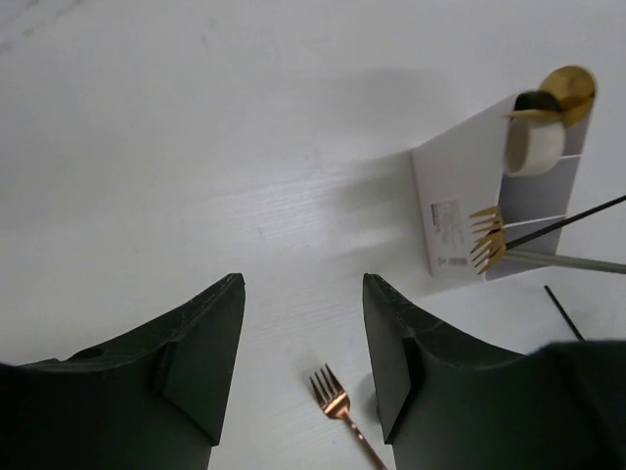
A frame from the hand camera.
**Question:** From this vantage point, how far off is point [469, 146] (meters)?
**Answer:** 0.32 meters

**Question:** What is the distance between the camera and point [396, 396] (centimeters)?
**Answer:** 9 centimeters

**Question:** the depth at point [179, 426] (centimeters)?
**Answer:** 8 centimeters

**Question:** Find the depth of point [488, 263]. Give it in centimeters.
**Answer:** 28 centimeters

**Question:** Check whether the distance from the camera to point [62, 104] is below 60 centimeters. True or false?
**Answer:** true

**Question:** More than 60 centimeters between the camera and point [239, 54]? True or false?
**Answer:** false

